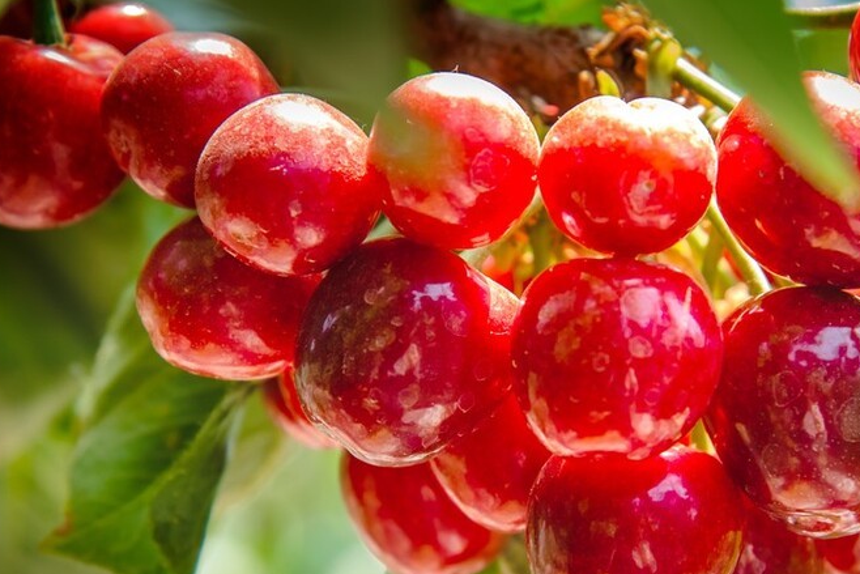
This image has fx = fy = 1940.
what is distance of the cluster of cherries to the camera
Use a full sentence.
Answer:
The photo places the cluster of cherries at a depth of 172 millimetres.
